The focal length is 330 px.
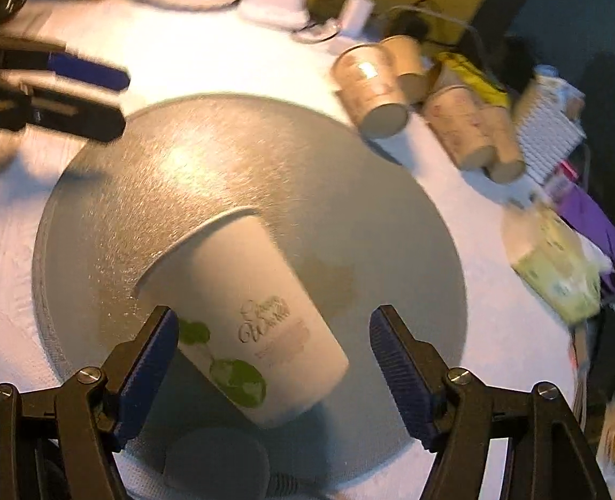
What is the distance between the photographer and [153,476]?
0.123 meters

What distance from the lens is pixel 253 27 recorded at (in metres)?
0.367

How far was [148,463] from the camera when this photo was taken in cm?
12.4

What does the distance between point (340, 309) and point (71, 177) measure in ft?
0.663

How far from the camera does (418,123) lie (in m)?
0.366

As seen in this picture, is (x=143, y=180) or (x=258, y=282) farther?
(x=143, y=180)

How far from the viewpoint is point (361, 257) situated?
0.232 meters

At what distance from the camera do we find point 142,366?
0.261 ft

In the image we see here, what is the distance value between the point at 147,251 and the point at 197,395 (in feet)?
0.291

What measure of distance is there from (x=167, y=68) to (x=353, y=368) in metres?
0.309

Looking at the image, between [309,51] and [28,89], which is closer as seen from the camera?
[28,89]

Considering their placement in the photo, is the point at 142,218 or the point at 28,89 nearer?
the point at 28,89

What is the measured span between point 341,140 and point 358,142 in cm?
1.7

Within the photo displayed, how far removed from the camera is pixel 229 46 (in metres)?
0.322

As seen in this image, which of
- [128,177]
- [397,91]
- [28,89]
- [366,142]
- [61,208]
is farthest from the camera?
[366,142]

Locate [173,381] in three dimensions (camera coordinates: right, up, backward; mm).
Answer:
(-66, -69, -149)

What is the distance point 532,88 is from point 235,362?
0.526 m

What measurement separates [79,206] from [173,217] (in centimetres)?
6.5

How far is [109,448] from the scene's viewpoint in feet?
0.185

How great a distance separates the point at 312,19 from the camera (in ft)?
1.361

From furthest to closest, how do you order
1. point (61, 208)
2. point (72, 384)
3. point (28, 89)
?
point (61, 208), point (28, 89), point (72, 384)

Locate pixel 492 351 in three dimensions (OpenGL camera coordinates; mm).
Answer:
(154, -85, -233)

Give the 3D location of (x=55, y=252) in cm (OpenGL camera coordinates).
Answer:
(-14.9, -0.5, -15.5)
